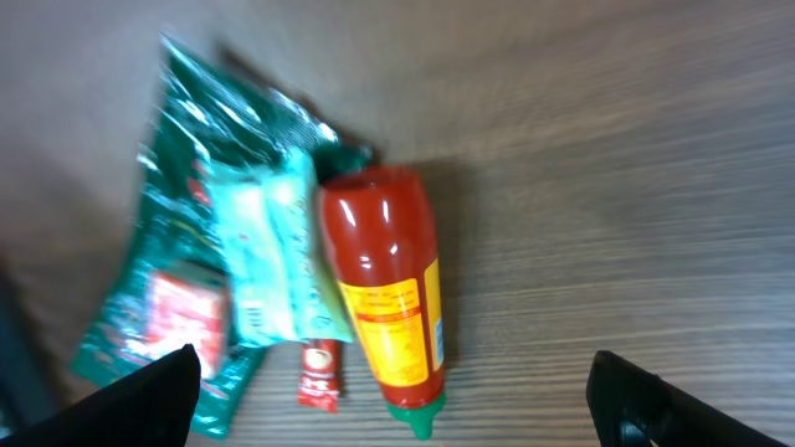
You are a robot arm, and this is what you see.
Keeping the green lid where it is, which way must the pale green packet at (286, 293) be moved to reach it, right or left?
right
What's the vertical direction in the image for the gripper to retreat from the green lid?
up
In image coordinates, must the pale green packet move up or down to reach the green lid?
down
